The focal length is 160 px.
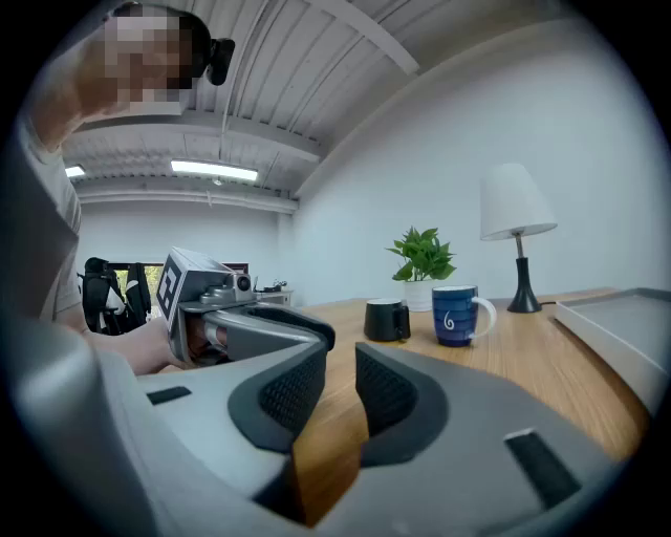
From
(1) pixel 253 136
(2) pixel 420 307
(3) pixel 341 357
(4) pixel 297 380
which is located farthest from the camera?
(1) pixel 253 136

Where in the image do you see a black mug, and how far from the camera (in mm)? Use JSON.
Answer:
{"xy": [386, 320], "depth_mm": 275}

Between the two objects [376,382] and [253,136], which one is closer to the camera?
[376,382]

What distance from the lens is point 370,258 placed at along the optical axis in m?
1.528

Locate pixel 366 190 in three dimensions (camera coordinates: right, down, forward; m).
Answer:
(0.312, -0.794, 1.548)

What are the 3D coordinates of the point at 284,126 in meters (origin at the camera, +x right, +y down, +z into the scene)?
(-0.726, -1.960, 1.733)

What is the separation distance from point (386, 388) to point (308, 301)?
2.539 m

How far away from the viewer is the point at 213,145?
1684 millimetres

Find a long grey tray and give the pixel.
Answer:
(619, 316)

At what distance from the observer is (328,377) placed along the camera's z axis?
0.575ft

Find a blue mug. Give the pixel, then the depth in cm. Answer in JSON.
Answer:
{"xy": [454, 316], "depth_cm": 19.8}

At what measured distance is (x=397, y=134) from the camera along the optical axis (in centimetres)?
120.3

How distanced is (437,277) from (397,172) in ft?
3.933

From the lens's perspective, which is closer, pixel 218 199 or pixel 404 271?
pixel 404 271

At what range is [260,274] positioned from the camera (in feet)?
9.802

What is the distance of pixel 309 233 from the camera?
2.485 meters

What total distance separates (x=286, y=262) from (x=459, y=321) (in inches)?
118.82

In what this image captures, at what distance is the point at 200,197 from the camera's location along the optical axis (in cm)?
219.5

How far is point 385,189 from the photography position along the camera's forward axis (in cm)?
136.9

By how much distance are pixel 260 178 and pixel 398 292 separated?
311.3 centimetres
